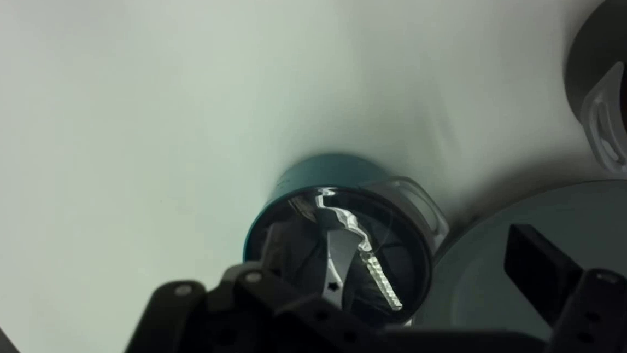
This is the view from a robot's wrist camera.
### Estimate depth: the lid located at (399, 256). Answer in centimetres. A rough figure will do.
About 23 centimetres.

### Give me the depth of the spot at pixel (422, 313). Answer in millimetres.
320 millimetres or so.

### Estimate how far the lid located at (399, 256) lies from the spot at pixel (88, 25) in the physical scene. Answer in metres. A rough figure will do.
Best guess: 0.26 metres.

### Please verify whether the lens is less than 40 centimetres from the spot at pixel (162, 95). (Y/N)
Y

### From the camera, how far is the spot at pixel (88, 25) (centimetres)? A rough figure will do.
About 29 centimetres.

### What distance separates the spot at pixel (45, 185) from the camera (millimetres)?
Approximately 339 millimetres.

